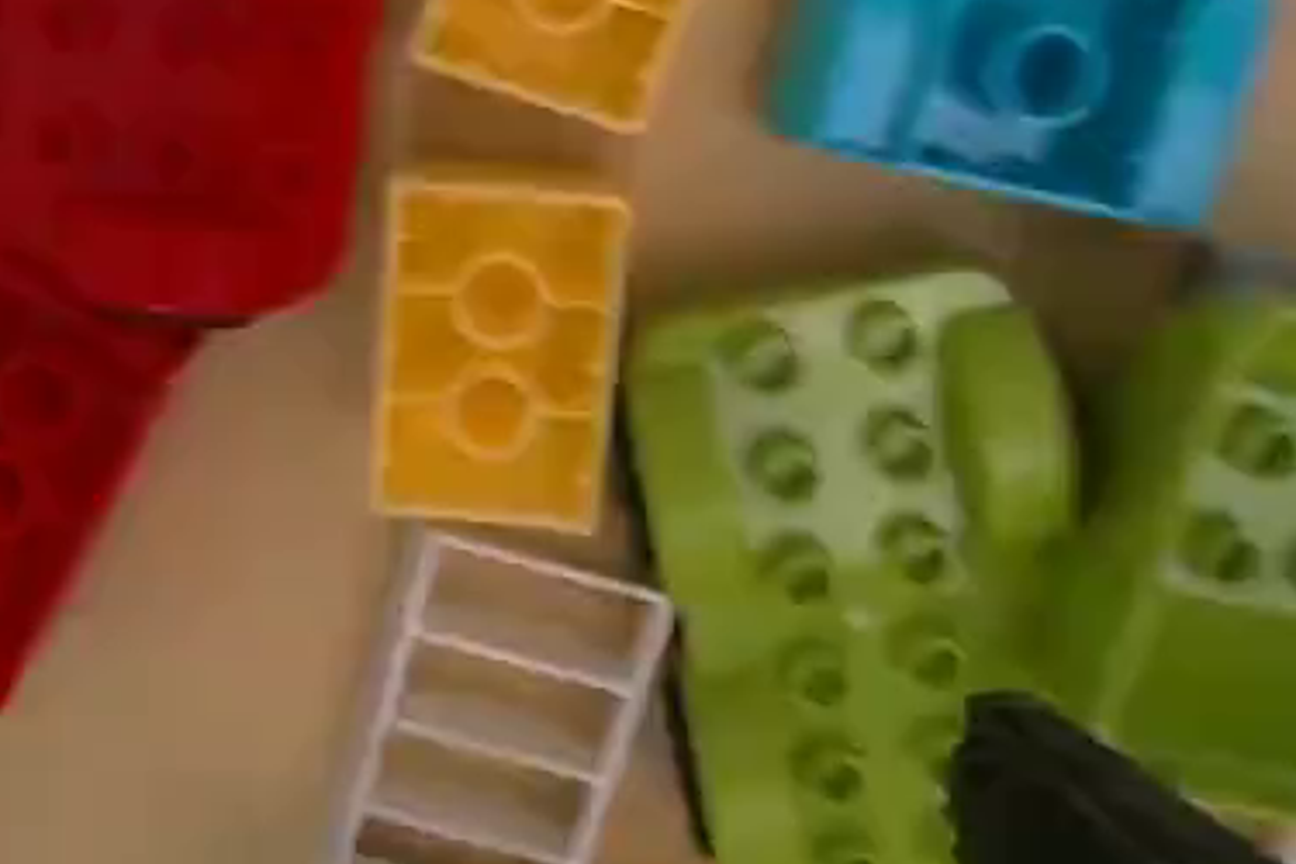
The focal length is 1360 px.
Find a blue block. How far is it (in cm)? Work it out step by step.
Location: (1003, 63)
Endpoints: (797, 12), (1238, 114)
Span in the image = √((1238 − 797)² + (114 − 12)²) = 453 px
True span ≈ 5.8 cm
Distance = focal length × true span ÷ span in the image = 1360 × 5.8 ÷ 453 = 17.4 cm
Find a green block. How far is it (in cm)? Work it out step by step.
Location: (851, 454)
Endpoints: (680, 624), (1040, 555)
Span in the image = √((1040 − 680)² + (624 − 555)²) = 367 px
True span ≈ 5.1 cm
Distance = focal length × true span ÷ span in the image = 1360 × 5.1 ÷ 367 = 18.9 cm
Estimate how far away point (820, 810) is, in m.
0.199
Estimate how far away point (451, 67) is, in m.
0.178
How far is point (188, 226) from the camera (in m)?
0.179
